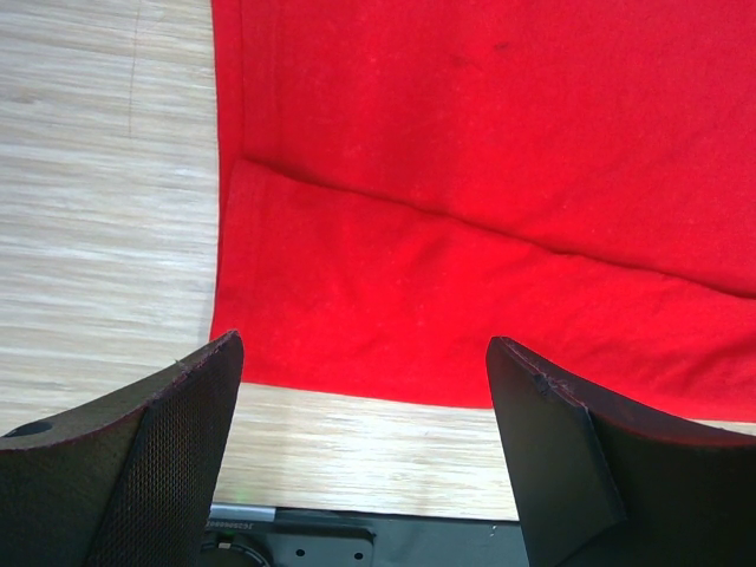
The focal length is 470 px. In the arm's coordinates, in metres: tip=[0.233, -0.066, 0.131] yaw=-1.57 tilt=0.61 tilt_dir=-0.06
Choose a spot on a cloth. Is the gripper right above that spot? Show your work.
Cloth: at (453, 176)
Where the gripper would land: (361, 263)
Gap right in the picture: about 0.050 m
Gap up in the picture: about 0.048 m
Picture right, in the arm's axes = (cos(yaw), sin(yaw)) = (cos(-1.57), sin(-1.57)) = (0.001, -1.000)
Picture up, in the arm's axes = (-sin(yaw), cos(yaw)) = (1.000, 0.001)
Move = gap right * picture right + gap up * picture up = 0.050 * (0.001, -1.000) + 0.048 * (1.000, 0.001) = (0.048, -0.050) m
Goal = tip + move = (0.233, -0.066) + (0.048, -0.050) = (0.281, -0.116) m
Length of the move = sqrt(0.048^2 + (-0.050)^2) = 0.069 m
Lined up (within 0.02 m)? 0.069 >= 0.02, so no
